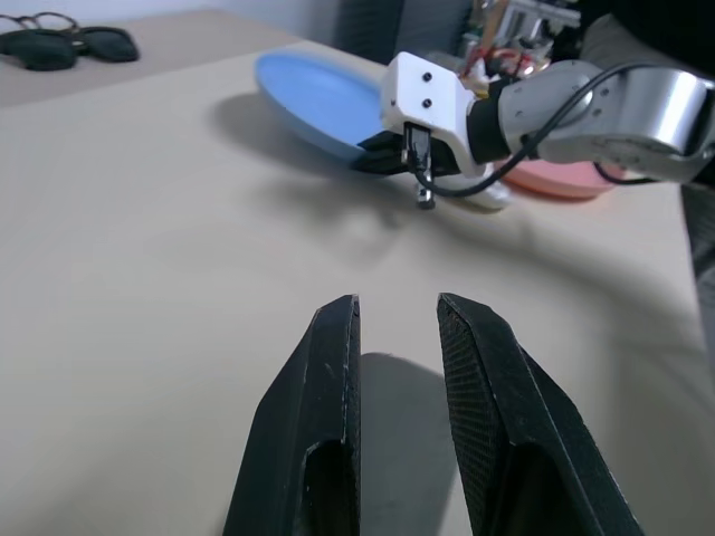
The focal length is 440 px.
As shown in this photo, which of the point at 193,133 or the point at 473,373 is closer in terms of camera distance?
the point at 473,373

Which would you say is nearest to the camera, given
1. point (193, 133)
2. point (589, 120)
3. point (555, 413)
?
point (555, 413)

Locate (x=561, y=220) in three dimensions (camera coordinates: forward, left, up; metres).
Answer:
(0.419, -0.195, 0.047)

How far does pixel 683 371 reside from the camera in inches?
11.54

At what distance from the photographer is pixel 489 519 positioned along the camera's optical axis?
0.213ft

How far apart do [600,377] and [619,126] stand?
15.5cm

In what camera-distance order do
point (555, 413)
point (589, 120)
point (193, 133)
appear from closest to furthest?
point (555, 413)
point (589, 120)
point (193, 133)

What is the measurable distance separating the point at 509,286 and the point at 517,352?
265 mm

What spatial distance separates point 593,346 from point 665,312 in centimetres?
9.5

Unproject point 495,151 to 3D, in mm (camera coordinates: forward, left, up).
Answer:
(312, -98, 84)

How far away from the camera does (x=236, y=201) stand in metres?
0.338

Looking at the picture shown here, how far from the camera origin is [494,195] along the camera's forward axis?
392 mm

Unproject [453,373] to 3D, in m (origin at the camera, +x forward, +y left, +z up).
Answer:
(0.086, -0.019, -0.020)

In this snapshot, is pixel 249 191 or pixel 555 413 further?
pixel 249 191

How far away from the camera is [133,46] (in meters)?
0.522

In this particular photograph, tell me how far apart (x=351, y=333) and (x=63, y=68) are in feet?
1.850

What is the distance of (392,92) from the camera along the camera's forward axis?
0.294m

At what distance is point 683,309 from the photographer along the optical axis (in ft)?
1.138

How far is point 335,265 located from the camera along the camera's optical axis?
0.998 ft

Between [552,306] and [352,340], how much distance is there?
0.279 m

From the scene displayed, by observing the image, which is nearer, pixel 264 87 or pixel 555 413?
pixel 555 413

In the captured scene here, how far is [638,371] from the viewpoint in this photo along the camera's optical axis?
284 millimetres

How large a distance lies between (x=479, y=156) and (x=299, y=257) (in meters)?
0.149
